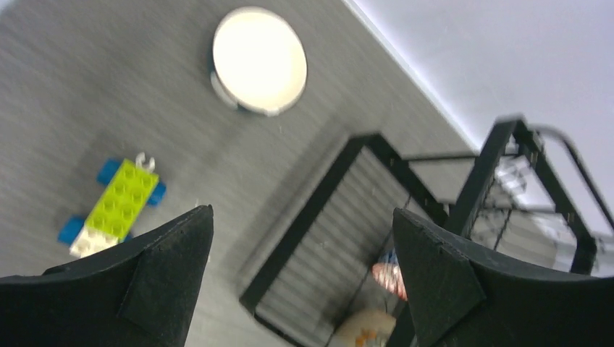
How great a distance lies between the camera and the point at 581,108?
17.97 inches

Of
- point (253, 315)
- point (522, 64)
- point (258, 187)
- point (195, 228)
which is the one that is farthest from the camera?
point (522, 64)

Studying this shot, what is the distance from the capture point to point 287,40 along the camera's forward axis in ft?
1.171

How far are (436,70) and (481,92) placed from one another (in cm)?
8.3

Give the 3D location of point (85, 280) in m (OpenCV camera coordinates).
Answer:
(-0.045, 0.021, 0.063)

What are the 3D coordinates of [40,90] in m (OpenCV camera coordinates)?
(-0.254, -0.081, 0.296)

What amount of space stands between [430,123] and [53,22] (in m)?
0.544

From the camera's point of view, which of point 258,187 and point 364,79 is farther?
point 364,79

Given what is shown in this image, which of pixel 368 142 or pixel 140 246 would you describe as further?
pixel 368 142

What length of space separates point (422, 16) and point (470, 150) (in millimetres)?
299

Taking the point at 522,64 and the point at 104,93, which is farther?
the point at 522,64

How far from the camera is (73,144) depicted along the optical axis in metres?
0.309

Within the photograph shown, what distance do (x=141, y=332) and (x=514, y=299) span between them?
0.091 meters

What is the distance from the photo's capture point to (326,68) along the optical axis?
0.456 m

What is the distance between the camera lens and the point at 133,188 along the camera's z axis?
0.911 ft

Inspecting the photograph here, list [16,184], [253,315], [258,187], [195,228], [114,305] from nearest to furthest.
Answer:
[114,305] → [195,228] → [16,184] → [253,315] → [258,187]

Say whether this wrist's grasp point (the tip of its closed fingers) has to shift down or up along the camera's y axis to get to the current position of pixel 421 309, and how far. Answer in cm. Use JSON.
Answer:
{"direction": "down", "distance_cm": 3.0}

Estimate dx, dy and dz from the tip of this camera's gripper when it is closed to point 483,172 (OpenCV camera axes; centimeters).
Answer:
(14.4, -2.0, 10.1)

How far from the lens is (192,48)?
1.196 ft

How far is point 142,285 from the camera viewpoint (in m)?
0.085

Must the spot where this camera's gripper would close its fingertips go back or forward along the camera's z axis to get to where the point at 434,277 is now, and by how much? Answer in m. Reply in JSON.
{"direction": "back", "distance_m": 0.049}

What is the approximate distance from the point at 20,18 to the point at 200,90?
0.553 feet

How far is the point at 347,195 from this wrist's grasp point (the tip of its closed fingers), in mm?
332

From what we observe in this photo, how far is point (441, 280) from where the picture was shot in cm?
9.4

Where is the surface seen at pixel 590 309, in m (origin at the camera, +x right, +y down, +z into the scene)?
(0.044, 0.021, 0.049)

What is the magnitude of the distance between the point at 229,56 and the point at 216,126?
0.292 ft

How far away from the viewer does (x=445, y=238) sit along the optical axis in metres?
0.098
